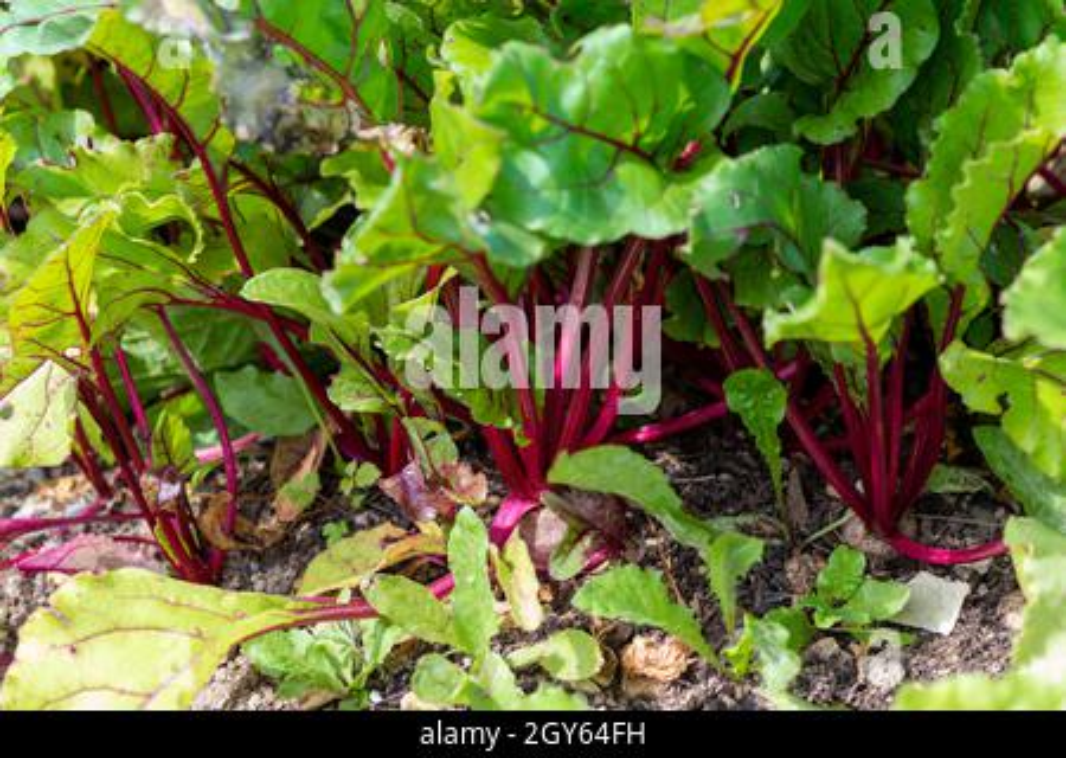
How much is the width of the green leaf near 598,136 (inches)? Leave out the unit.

4.2

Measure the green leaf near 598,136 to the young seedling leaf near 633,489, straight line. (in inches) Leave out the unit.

7.7

